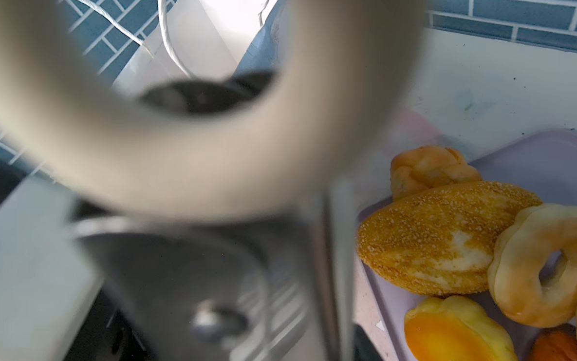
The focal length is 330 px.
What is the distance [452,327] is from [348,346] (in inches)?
11.02

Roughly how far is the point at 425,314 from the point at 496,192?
0.400ft

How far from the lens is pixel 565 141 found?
38.1cm

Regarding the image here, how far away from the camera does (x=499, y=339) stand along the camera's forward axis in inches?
10.88

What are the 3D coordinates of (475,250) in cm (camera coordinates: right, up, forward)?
(16.3, -5.6, 30.0)

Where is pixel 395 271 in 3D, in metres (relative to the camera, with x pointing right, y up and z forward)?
(0.102, -0.080, 0.328)

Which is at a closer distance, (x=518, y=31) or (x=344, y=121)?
(x=344, y=121)

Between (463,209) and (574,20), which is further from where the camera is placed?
(574,20)

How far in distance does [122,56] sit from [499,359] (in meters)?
0.709

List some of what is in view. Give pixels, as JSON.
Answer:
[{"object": "beige ring", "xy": [155, 50]}]

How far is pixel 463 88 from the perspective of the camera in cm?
46.1

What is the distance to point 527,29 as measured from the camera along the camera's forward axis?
0.457 meters

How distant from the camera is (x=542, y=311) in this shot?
292 mm

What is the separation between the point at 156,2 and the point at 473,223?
65.5 centimetres

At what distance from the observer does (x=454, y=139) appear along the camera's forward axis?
434 mm

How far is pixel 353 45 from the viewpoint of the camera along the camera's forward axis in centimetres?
3.3

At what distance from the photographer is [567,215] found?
277mm

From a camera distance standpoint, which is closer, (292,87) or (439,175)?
(292,87)
